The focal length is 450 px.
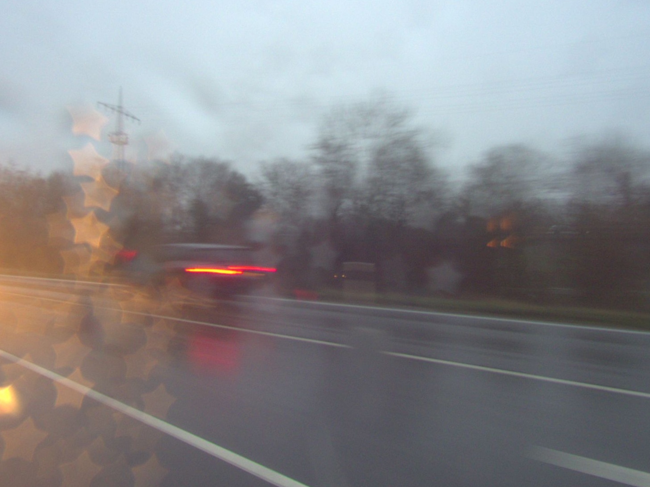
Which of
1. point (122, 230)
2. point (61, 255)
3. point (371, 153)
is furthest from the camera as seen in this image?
point (61, 255)

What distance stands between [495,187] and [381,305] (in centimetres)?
1210

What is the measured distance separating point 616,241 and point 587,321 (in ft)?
23.5

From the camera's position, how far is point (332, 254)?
22.5 meters

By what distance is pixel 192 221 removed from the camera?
104 ft

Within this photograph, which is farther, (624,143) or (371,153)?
(371,153)

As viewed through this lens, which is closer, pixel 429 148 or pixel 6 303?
pixel 6 303

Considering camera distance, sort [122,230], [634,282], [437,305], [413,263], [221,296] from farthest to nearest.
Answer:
[122,230] → [413,263] → [634,282] → [437,305] → [221,296]

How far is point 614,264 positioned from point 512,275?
9.65 ft

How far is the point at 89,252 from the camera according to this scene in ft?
118

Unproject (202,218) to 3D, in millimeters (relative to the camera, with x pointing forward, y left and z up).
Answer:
(31230, 8749, 1732)

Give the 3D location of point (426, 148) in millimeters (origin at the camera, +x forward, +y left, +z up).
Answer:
(21995, -4898, 4490)

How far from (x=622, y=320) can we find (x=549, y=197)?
8.13 meters

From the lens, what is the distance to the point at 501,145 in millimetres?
29603

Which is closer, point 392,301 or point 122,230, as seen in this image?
point 392,301

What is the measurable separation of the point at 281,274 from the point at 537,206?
1291 cm

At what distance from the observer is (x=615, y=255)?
1464cm

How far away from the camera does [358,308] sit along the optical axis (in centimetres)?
1194

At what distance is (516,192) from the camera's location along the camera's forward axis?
17978mm

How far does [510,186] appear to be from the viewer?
63.0 feet

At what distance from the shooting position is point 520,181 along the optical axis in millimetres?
18954

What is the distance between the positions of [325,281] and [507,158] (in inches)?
762

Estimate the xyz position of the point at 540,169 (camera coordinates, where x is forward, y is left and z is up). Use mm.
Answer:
(24650, -11427, 3847)
